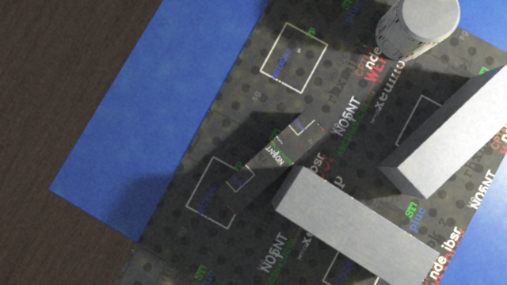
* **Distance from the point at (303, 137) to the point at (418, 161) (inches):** 5.7
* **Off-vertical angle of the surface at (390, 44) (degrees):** 0
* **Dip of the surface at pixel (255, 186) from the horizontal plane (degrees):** 0
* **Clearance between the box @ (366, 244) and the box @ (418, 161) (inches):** 1.9
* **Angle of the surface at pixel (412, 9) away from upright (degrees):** 90
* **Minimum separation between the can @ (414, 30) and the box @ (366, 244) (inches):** 7.8
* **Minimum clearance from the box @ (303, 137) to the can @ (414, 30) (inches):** 5.5
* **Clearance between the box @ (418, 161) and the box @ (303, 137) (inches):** 3.5
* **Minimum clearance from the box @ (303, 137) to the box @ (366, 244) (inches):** 0.2
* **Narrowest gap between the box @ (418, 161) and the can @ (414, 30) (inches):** 2.9
